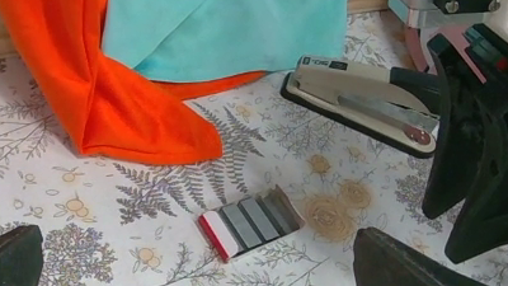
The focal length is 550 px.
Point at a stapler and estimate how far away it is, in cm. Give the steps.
Pixel: (381, 99)
Edges: (353, 129), (380, 67)
Span in pixels = √((380 − 353)² + (129 − 67)²) = 68 px
Physical span ≈ 6.1 cm
Depth = focal length × physical span / span in pixels = 550 × 6.1 / 68 = 49.3 cm
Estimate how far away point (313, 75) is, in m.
0.496
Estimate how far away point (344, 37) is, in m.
0.571
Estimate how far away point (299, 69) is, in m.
0.498
